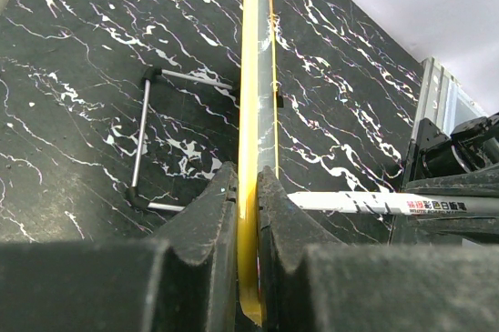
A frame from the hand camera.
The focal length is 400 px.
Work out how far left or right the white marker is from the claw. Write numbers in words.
right two inches
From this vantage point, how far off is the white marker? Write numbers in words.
seven inches
